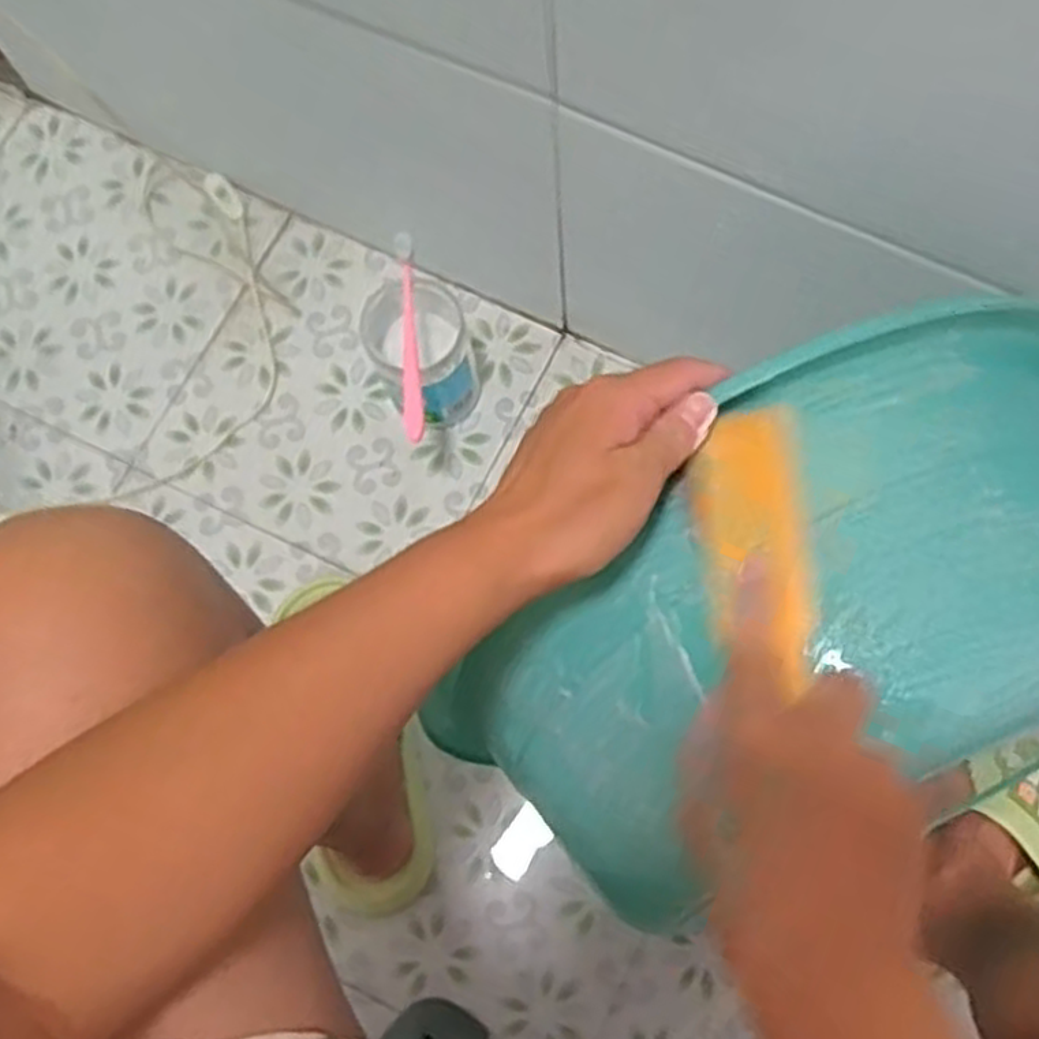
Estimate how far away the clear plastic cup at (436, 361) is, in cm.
82.0
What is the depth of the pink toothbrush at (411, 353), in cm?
75.9
